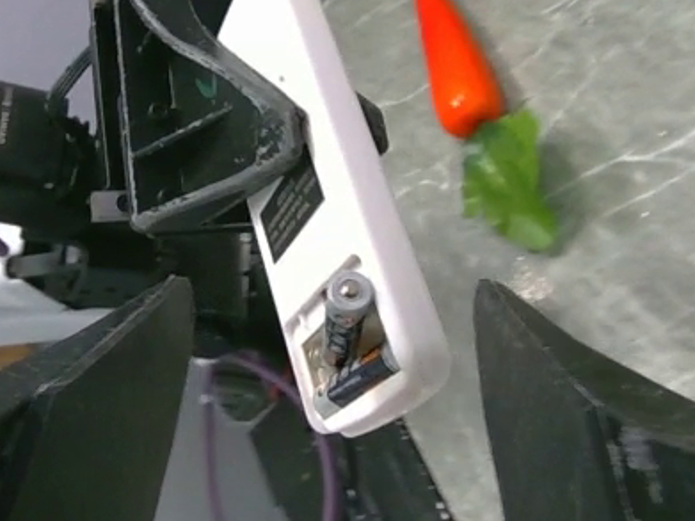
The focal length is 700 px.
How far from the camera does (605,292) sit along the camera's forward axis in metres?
0.406

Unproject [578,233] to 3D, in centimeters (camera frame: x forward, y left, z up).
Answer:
(42.6, -14.1, 1.7)

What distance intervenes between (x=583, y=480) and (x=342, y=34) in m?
0.592

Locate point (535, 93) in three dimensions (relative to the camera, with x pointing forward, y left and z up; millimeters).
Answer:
(470, -129, 114)

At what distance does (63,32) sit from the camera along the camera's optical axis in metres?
0.616

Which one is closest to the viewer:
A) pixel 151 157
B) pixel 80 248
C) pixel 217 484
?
pixel 151 157

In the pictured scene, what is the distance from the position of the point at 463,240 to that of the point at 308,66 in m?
0.319

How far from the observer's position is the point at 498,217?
455 mm

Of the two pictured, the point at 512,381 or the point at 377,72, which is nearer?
the point at 512,381

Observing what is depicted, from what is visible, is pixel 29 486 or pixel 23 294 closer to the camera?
pixel 29 486

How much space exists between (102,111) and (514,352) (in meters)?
0.185

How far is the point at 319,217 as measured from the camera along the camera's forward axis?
17.5cm

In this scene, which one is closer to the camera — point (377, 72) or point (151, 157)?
point (151, 157)

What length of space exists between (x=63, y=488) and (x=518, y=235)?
0.383 meters

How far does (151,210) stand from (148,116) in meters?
0.035

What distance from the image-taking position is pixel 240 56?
205mm

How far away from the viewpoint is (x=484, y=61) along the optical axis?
48.0cm

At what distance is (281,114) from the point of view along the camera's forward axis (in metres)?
0.175

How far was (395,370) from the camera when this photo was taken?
0.514ft

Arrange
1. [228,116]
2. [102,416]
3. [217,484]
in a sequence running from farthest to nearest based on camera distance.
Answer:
[217,484] → [228,116] → [102,416]

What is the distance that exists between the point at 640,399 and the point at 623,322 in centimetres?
33.4

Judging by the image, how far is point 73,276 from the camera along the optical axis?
0.364 metres

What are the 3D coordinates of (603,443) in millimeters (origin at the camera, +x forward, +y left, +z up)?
(73, -26, -19)
